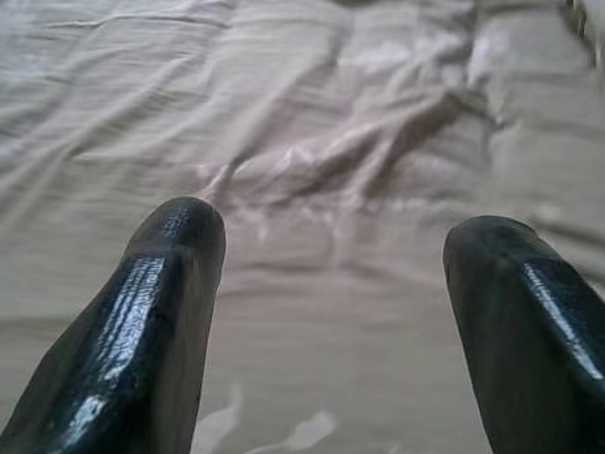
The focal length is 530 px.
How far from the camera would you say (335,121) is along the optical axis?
484mm

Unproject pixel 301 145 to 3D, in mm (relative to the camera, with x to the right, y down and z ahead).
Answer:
(-2, -73, 464)

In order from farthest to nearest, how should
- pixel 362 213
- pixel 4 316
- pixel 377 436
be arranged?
1. pixel 362 213
2. pixel 4 316
3. pixel 377 436

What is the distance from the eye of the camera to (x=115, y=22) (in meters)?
0.591

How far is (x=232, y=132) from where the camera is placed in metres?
0.474

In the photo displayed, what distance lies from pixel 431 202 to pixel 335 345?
152mm

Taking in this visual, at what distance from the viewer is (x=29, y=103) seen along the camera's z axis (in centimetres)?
50.2

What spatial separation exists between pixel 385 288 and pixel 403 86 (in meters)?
0.235

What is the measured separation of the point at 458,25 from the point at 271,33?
216 millimetres

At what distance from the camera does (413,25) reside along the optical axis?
1.943 ft

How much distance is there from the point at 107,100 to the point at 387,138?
0.273 metres

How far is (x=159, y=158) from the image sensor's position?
17.84 inches

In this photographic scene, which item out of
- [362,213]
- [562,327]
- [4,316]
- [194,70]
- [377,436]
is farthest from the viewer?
[194,70]

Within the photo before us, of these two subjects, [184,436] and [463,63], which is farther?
[463,63]

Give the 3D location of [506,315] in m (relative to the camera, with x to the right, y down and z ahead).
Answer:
(0.030, 0.013, 0.077)

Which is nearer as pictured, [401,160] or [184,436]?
[184,436]

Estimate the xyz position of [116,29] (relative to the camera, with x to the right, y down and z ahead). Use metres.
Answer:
(-0.212, -0.225, 0.584)

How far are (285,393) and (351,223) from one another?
144 millimetres

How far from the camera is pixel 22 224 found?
1.342ft

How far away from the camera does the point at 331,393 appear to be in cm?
32.9

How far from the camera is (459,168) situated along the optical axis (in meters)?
0.456

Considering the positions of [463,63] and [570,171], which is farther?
[463,63]

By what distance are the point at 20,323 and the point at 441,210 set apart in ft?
1.059
